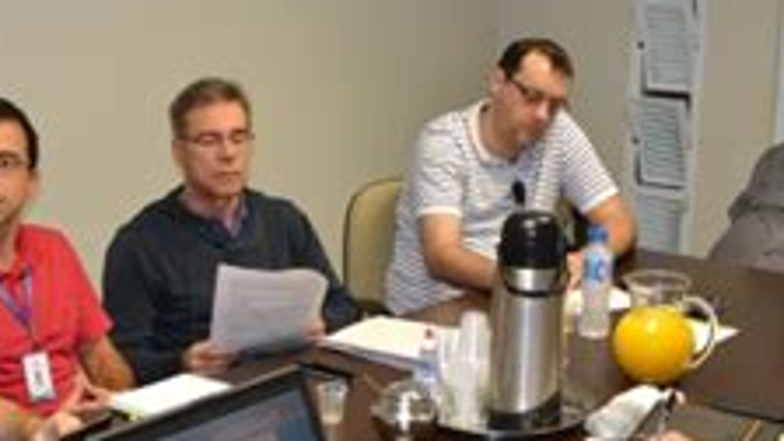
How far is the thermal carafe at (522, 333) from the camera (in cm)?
197.1
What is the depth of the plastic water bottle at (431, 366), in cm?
213.3
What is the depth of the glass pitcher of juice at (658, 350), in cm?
221.5
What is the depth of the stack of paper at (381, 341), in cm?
241.9
